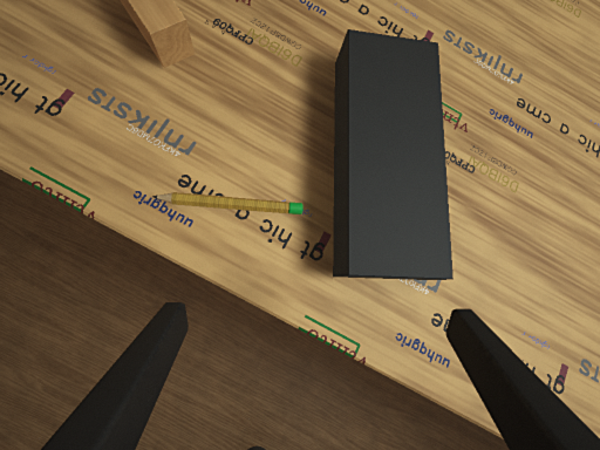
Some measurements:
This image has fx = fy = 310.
### in my own camera frame should I move up or down so I'm pointing straight at the box at (389, 161)
up

### Where is the block at (162, 28) left-right relative to the gripper fingers, and how far? No need to be exact.
left 10 centimeters

### is the box at (389, 161) more right than the gripper fingers
yes

### In the wrist-mounted camera's picture, how far above or below the tool's aim does the pencil at (231, 203) appear? No need to be exact.
up 1 centimeter

### How should I move, left or right, to get my gripper in line with the pencil at (231, 203)?
left

### How far must the end effector move forward until its tips are level with the surface at (466, 19)? No need to be exact.
~25 centimeters

### Sideways move to line up with the surface at (411, 271), please. No need to be exact.
right 7 centimeters

### Where is the surface at (466, 19) left-right relative to the gripper fingers, and how far? No need to be exact.
right 15 centimeters

